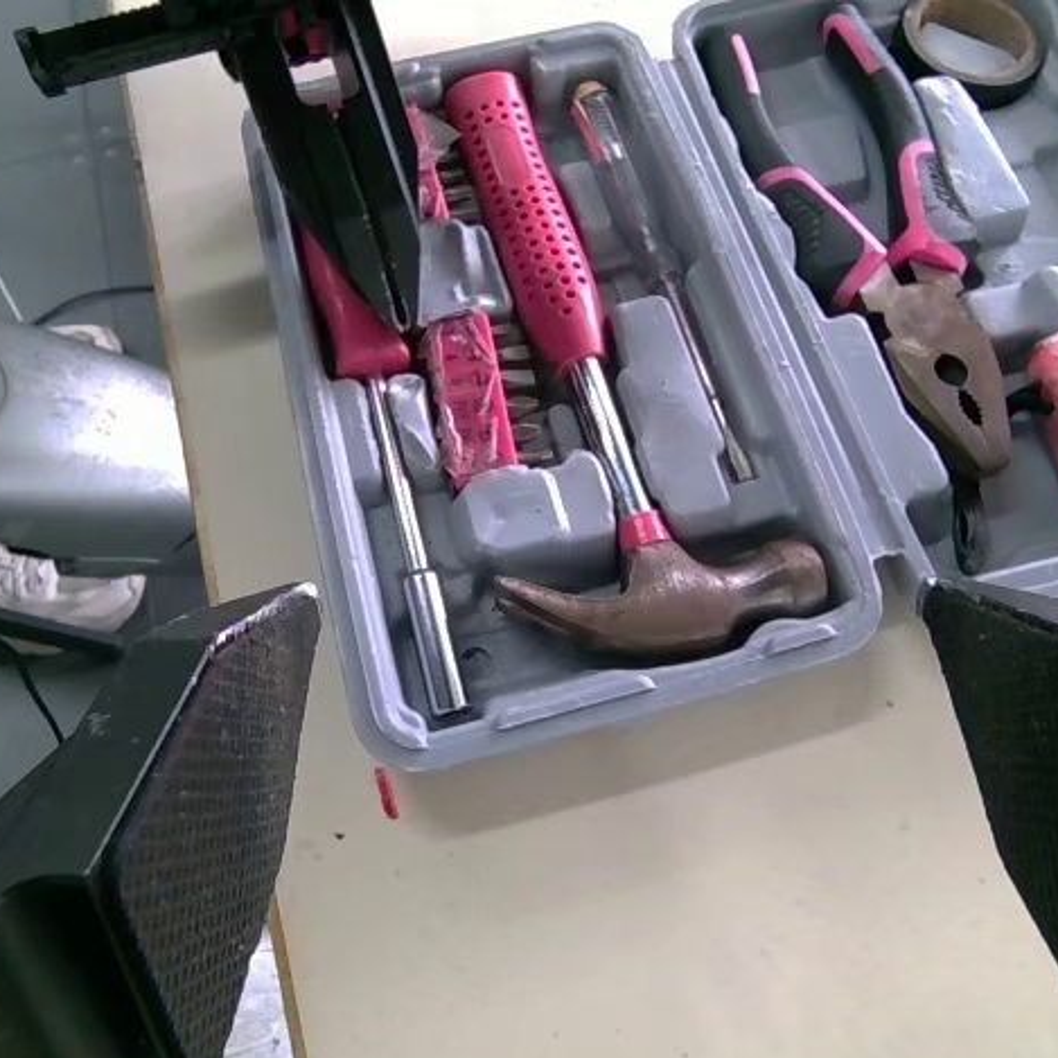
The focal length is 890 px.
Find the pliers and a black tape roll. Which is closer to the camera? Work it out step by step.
Pliers: pixel (937, 348), depth ≈ 22.2 cm
Black tape roll: pixel (917, 62), depth ≈ 26.5 cm
Depths: 22.2 < 26.5
Closer to the camera: pliers
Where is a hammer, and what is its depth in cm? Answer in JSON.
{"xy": [682, 607], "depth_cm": 19.8}
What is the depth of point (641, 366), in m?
0.22
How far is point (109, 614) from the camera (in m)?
0.94
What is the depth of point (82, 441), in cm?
35.6
